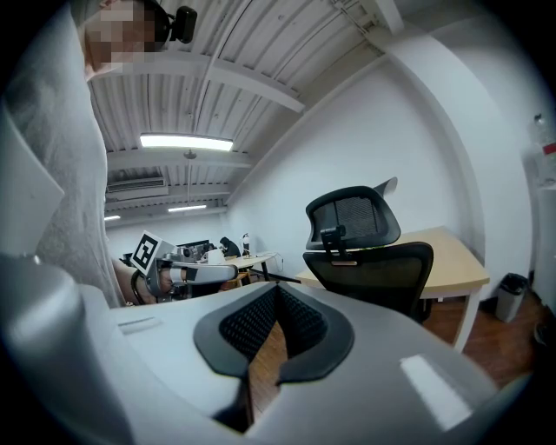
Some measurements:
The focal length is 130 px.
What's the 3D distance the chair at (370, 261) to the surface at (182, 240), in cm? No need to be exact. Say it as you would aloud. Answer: Five hundred fifteen centimetres
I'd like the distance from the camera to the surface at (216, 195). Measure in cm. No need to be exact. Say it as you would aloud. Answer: Four hundred forty-eight centimetres
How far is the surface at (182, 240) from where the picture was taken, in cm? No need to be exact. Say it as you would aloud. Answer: Three hundred ninety-five centimetres
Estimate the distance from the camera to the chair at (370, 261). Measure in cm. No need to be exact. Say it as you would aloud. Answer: Thirty-four centimetres
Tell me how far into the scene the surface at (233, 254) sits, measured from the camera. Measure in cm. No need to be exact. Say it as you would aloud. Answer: Two hundred seventy-four centimetres
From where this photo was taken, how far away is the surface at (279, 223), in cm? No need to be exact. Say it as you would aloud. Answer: Two hundred forty-nine centimetres
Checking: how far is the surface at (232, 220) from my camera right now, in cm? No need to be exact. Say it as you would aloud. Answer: Four hundred fifty-two centimetres
